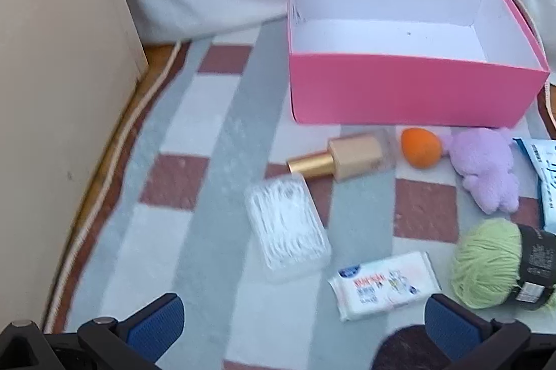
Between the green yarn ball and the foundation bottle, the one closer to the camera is the green yarn ball.
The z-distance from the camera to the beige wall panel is 24.1 cm.
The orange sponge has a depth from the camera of 37.7 cm.
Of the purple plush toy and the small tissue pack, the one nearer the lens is the small tissue pack.
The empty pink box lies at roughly 37.4 cm from the camera.
